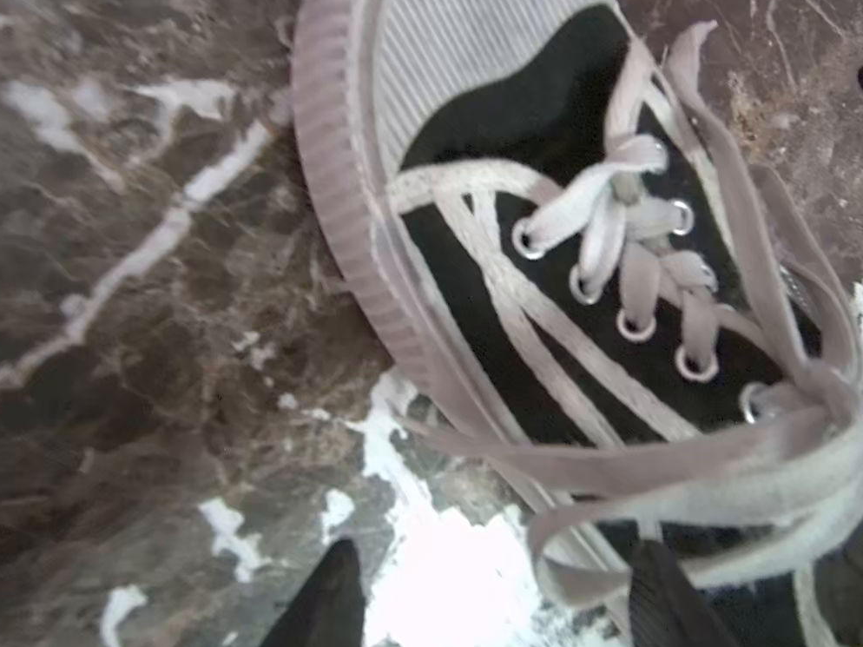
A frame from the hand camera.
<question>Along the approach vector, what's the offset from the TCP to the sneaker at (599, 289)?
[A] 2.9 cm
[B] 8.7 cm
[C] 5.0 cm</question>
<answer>C</answer>
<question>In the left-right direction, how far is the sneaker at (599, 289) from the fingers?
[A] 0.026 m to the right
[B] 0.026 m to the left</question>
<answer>A</answer>
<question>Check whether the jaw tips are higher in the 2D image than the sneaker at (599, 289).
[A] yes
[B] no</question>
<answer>B</answer>
